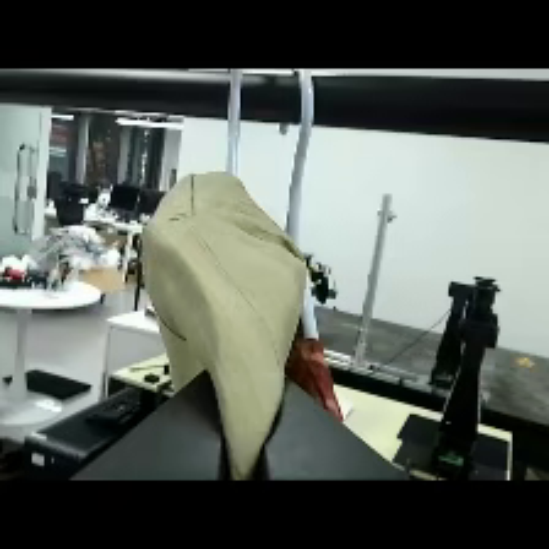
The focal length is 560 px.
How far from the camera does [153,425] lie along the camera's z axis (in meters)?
0.166

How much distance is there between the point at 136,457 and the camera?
0.487 feet
